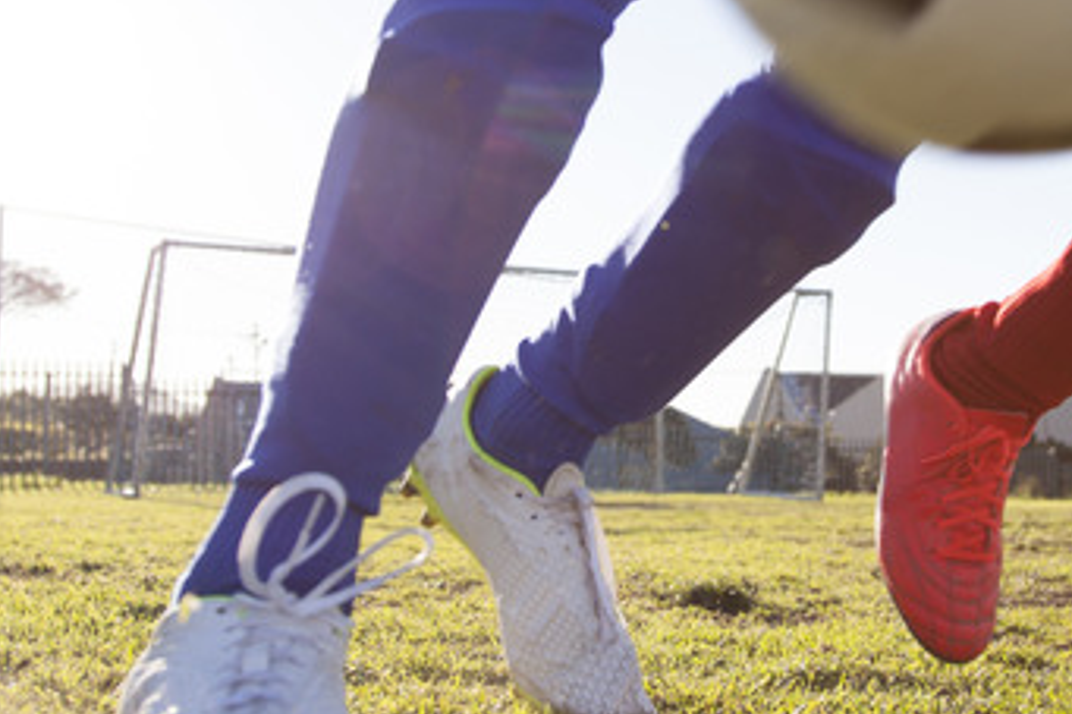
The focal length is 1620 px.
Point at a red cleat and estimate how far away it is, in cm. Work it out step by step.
Pixel: (941, 504)
Edge pixels: (932, 319), (950, 662)
Apparent span = sqrt((950 - 932)^2 + (662 - 319)^2) = 343 px
Real span ≈ 19.5 cm
Depth = focal length * real span / apparent span = 1620 * 19.5 / 343 = 92.1 cm
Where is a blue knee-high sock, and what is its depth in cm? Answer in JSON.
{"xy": [438, 177], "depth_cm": 68.7}
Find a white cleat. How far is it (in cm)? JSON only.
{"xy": [256, 709], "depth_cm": 60.8}
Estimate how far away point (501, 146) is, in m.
0.70
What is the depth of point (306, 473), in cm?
67.1
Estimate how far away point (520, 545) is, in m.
0.83
